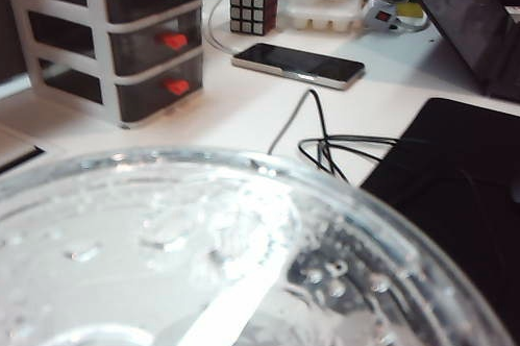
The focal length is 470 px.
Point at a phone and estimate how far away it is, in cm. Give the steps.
Position in the image: (290, 63)
Opposite edges: (238, 53), (359, 77)
Span in the image = √((359 − 238)² + (77 − 53)²) = 123 px
Physical span ≈ 16.3 cm
Depth = focal length × physical span / span in the image = 470 × 16.3 / 123 = 62.3 cm
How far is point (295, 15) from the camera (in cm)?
73.6
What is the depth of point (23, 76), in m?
0.541
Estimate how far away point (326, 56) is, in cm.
63.3
